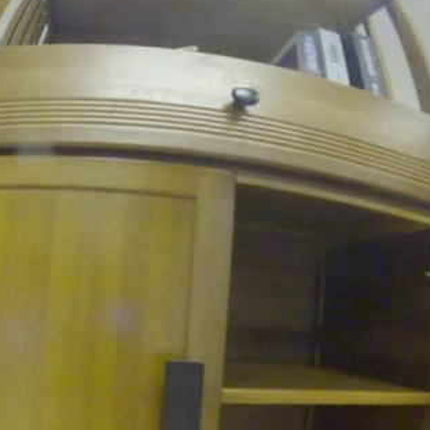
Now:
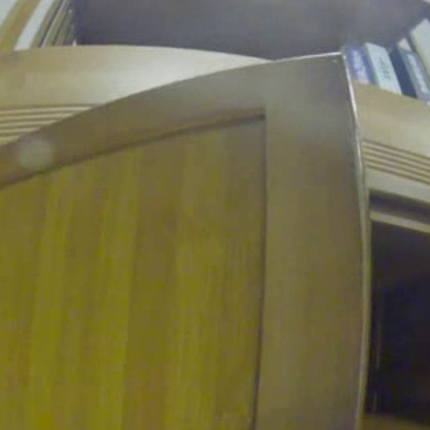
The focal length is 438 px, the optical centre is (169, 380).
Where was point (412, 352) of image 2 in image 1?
[349, 312]
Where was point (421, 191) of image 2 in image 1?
[341, 168]
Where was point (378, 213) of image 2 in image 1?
[299, 187]
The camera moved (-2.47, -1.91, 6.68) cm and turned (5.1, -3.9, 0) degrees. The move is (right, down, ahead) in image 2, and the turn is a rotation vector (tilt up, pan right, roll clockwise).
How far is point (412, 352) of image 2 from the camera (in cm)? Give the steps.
In image 1: (349, 312)
Lens distortion: too large to triangulate
Depth ≈ 56.6 cm
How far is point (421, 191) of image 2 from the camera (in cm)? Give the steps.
In image 1: (341, 168)
Lens distortion: too large to triangulate
Depth ≈ 30.2 cm
